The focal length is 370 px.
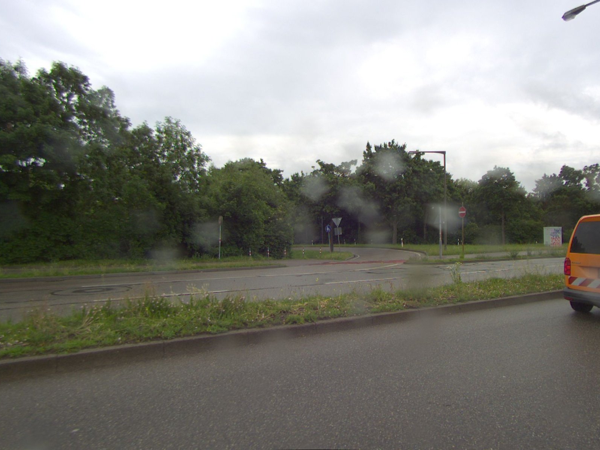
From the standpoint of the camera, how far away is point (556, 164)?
53.8 meters

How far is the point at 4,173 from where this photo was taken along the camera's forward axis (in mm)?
16975

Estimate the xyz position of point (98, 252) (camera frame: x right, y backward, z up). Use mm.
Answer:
(-11616, -22038, -1552)

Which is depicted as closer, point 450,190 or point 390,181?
point 390,181

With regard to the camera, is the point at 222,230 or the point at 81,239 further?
the point at 222,230

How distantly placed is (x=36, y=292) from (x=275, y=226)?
22.9 meters

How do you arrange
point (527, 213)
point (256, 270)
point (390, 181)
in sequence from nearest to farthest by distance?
point (256, 270), point (390, 181), point (527, 213)

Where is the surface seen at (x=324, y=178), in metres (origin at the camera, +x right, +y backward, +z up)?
(2.71, -39.94, 4.85)

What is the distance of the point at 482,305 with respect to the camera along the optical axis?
6693 mm

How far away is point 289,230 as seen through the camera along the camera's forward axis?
3293 centimetres

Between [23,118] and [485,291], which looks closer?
[485,291]

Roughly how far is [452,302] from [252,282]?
5765 mm

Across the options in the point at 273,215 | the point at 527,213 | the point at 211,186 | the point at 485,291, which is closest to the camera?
the point at 485,291

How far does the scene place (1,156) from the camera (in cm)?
1564

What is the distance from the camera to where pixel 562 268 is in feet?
18.3

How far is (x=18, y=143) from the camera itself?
15.9 metres

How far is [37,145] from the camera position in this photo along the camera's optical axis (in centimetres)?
1652

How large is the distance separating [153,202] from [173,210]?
193cm

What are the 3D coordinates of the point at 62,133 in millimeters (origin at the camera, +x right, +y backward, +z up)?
(-10232, -16612, 3784)

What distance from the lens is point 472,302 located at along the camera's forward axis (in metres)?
6.70

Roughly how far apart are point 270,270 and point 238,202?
12599 mm

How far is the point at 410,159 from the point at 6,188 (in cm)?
4431

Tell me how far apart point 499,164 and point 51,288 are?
59.0 meters
